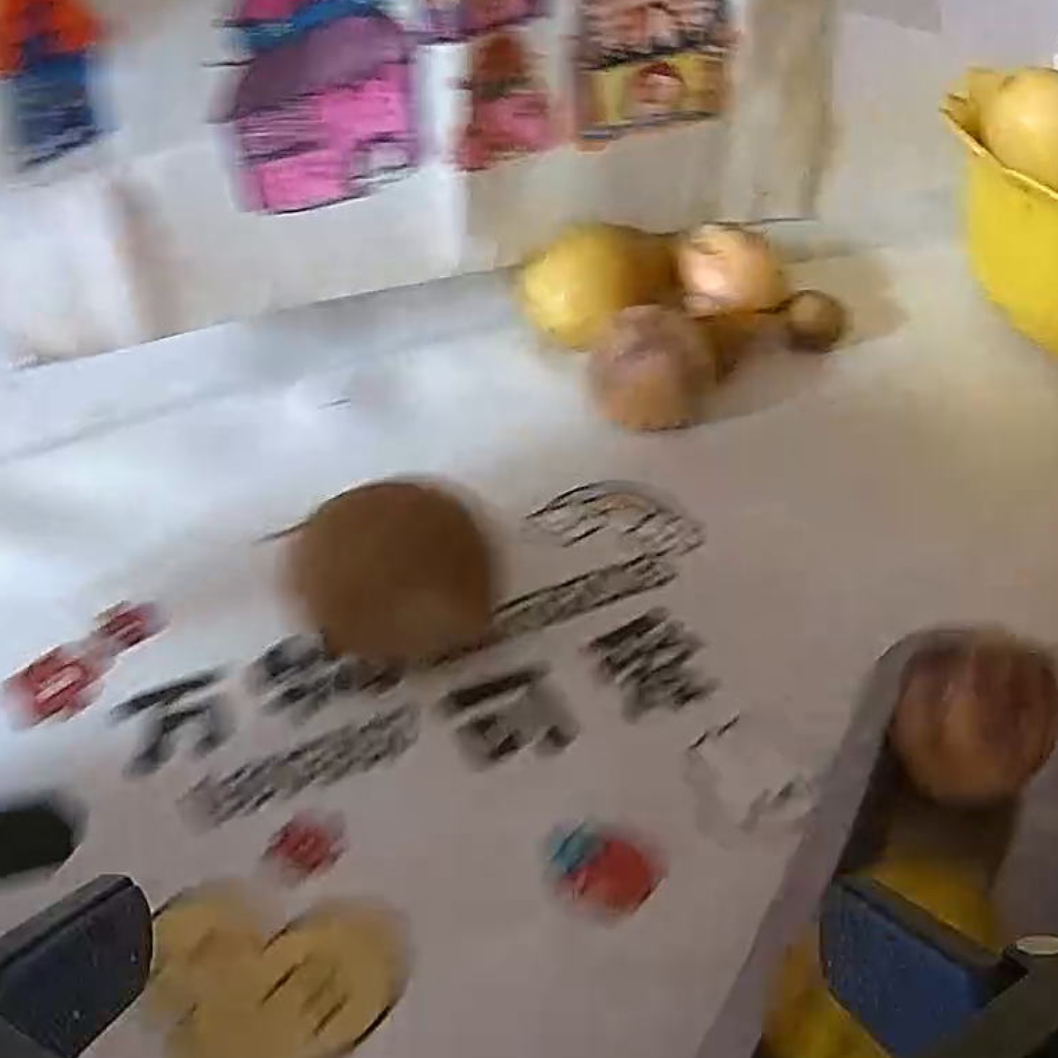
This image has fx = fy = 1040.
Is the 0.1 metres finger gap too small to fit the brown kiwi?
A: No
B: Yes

A

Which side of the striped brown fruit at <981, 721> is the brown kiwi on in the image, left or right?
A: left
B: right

A

